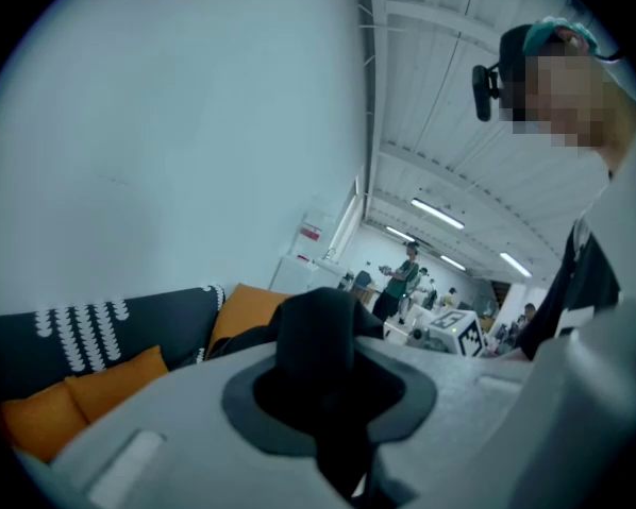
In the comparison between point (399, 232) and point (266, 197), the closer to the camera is point (266, 197).
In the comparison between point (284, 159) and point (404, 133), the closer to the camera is point (284, 159).
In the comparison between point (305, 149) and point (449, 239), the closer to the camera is point (305, 149).
